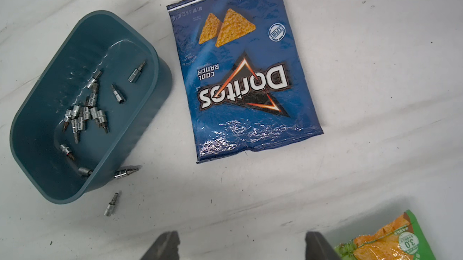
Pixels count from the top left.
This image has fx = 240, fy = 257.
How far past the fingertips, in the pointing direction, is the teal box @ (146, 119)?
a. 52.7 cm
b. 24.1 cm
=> b
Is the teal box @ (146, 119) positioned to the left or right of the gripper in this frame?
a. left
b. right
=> a
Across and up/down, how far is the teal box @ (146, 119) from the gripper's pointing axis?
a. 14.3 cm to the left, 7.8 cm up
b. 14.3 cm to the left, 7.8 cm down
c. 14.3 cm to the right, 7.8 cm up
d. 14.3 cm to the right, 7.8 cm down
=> b
